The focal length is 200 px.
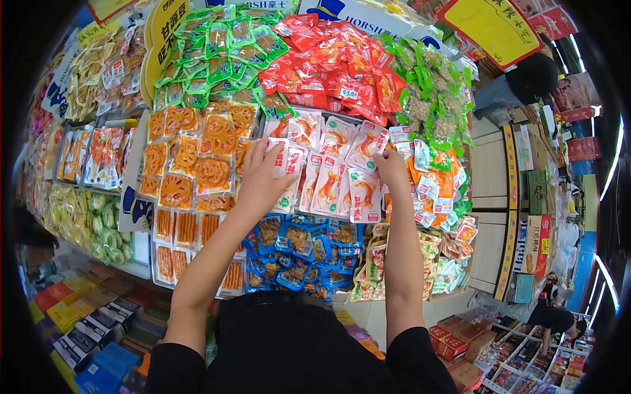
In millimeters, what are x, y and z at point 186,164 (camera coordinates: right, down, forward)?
(-285, -85, 347)

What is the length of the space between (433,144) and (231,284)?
2.176 feet

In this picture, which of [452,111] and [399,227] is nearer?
[399,227]

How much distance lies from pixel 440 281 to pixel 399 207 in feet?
1.642

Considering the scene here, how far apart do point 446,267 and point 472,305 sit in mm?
2299

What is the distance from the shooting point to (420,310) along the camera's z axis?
11.93 inches

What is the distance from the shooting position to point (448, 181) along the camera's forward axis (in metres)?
0.485

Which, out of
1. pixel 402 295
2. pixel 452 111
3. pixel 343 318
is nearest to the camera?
pixel 402 295

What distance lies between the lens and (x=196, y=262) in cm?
27.2

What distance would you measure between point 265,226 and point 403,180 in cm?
32.5

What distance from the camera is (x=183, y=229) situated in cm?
43.6

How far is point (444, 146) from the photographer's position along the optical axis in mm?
456

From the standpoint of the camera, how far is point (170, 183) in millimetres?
344

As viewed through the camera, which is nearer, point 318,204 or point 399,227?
point 399,227

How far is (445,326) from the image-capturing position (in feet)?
5.320

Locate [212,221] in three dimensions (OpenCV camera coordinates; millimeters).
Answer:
(-285, 40, 468)

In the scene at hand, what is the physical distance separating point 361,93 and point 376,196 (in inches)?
9.52

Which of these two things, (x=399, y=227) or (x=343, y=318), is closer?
(x=399, y=227)

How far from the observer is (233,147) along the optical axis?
386mm

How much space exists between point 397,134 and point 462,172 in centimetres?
24.9

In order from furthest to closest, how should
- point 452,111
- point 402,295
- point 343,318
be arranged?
1. point 343,318
2. point 452,111
3. point 402,295

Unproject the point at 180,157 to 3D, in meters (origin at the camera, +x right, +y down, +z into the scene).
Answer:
(-0.301, -0.101, 0.342)

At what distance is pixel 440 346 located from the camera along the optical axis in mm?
1375
